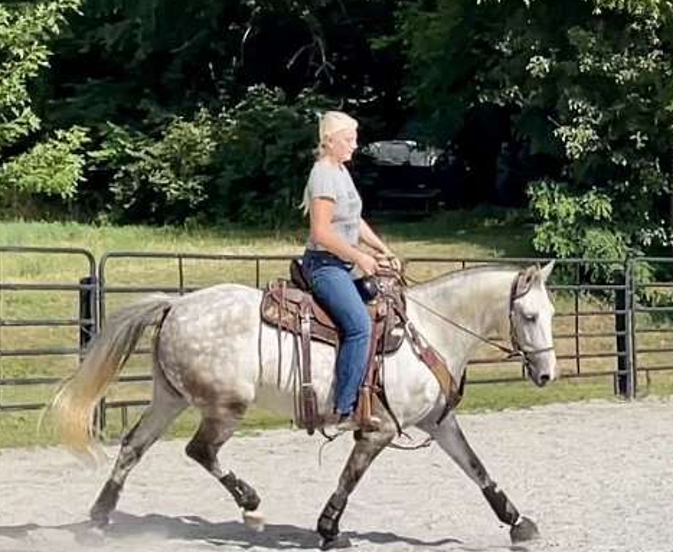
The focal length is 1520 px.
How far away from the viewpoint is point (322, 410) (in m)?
7.64

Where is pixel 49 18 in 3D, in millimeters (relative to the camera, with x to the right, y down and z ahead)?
(-3034, -2728, 16162)

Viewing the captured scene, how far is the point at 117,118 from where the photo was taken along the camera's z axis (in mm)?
35298

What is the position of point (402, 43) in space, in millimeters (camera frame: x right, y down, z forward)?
(1386, -4851, 31964)

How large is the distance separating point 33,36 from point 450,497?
8.59m

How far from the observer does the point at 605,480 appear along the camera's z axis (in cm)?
1023

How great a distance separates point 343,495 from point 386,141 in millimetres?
27737

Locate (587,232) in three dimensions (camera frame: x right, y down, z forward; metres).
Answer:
(3.89, -0.67, 23.70)

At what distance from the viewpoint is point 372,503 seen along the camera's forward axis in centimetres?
929

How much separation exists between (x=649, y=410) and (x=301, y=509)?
6841 mm

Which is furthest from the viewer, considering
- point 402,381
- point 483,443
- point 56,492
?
point 483,443

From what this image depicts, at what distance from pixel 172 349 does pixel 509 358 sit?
1.84 metres

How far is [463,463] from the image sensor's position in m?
7.98

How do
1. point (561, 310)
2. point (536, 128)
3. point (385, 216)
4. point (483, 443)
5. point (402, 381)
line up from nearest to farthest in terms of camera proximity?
point (402, 381) < point (483, 443) < point (561, 310) < point (536, 128) < point (385, 216)

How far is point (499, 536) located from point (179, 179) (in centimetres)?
2515

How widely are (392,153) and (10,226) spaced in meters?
9.75

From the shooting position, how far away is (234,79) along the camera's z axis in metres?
35.7

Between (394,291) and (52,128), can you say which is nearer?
(394,291)

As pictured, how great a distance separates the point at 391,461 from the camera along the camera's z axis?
37.0ft

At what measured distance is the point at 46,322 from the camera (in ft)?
41.3

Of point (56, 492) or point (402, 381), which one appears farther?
point (56, 492)

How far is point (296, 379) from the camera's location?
7.63m

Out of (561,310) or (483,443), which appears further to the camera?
(561,310)
